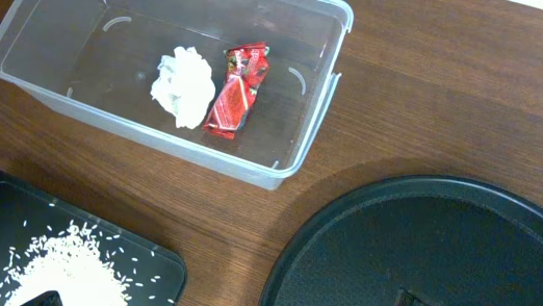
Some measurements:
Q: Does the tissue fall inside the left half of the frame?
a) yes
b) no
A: a
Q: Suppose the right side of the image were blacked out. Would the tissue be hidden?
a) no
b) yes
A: a
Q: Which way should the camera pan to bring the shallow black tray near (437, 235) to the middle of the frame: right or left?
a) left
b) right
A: b
